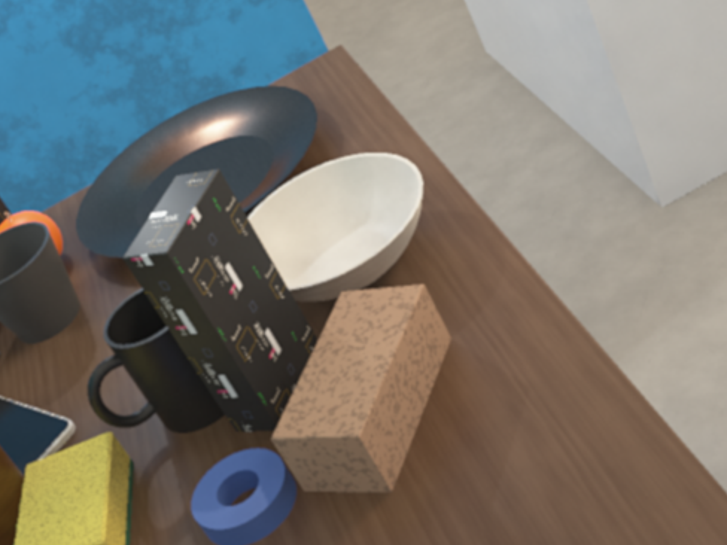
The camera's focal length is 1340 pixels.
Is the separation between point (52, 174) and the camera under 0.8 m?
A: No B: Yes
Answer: A
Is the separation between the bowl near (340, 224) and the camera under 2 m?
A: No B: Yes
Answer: B
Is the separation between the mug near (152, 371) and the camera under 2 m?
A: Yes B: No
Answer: A
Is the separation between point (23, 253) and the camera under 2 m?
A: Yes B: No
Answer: A
